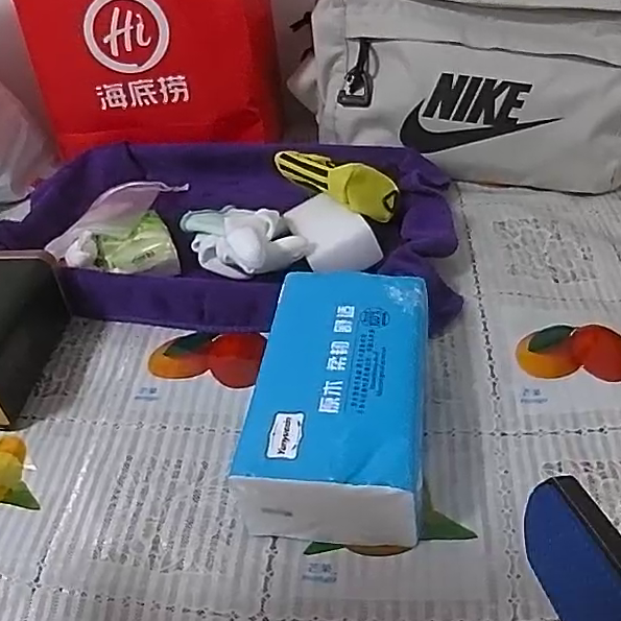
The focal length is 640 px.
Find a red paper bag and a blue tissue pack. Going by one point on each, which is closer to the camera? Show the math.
Red paper bag: at (141, 1), depth: about 53.2 cm
Blue tissue pack: at (327, 462), depth: about 28.5 cm
Compare the depths: 28.5 < 53.2
Closer to the camera: blue tissue pack
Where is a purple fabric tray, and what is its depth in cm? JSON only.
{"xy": [229, 175], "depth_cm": 60.4}
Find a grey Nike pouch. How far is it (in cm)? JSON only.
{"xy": [530, 81], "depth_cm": 49.6}
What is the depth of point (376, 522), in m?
0.29
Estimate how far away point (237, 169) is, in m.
0.60
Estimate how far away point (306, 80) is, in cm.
60.4
